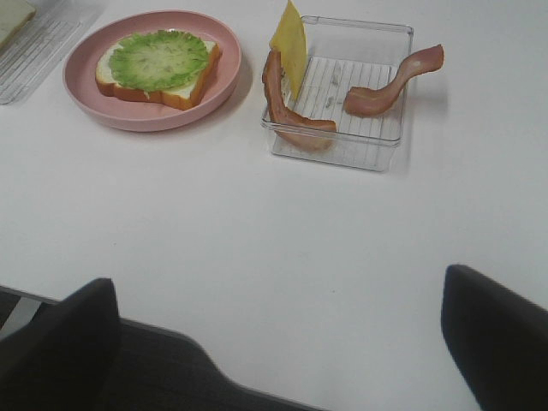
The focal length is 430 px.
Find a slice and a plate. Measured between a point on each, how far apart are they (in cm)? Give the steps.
Slice: pixel (163, 68), depth ≈ 47.7 cm
Plate: pixel (132, 116), depth ≈ 47.3 cm
Offset in the image plane ≈ 6.3 cm
Depth offset = 47.7 - 47.3 = 0.4 cm
Distance = sqrt(offset in the image plane^2 + depth offset^2) = sqrt(6.3^2 + 0.4^2) = 6.3 cm
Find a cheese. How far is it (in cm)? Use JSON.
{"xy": [289, 40], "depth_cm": 45.2}
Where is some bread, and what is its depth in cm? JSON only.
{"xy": [183, 98], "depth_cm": 46.1}
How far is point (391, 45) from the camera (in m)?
0.505
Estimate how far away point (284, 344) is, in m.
0.323
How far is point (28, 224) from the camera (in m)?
0.398
